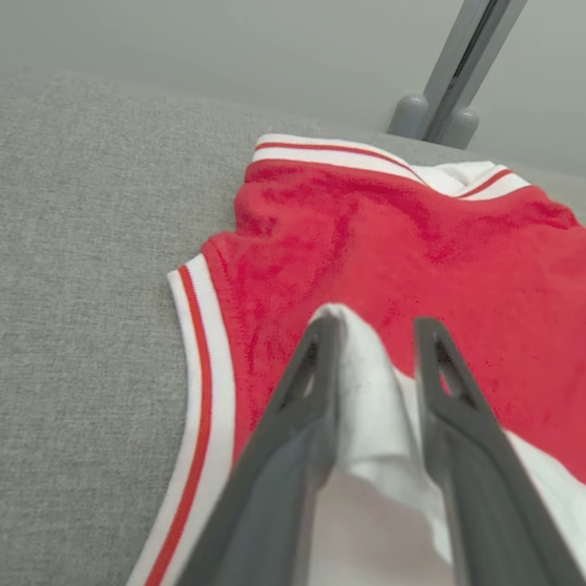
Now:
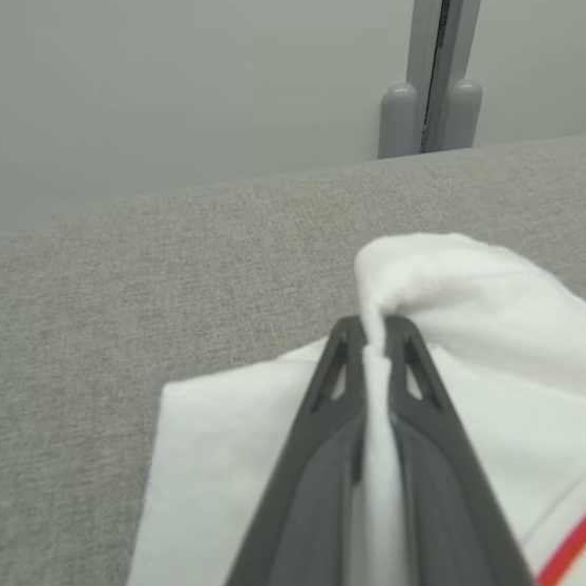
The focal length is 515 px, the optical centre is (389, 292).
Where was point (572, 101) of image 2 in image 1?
[547, 151]
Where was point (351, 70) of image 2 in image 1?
[383, 71]
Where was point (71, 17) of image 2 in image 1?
out of view
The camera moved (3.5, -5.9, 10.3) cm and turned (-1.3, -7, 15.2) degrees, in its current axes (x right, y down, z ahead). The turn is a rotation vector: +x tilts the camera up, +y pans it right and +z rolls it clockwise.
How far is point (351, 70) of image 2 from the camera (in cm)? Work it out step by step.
In image 1: (383, 71)
Lens distortion: small
Corrected for the turn = (383, 71) rotated by (1.3, 7, -15.2) degrees = (386, 58)
Parallax in x = 386 - 351 = 35 px
Pixels from centre = 386 - 389 = -3 px
Depth = (focal length * move right - pixels from centre * move ahead) / parallax = (515 * 3.5 - (-3) * 10.3) / 35 = (1802.5 - (-30.9)) / 35 = 1833.4 / 35 = 52.4 cm
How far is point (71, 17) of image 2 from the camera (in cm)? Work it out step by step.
In image 1: out of view, so can't triangulate
Depth by eye: about 41.3 cm
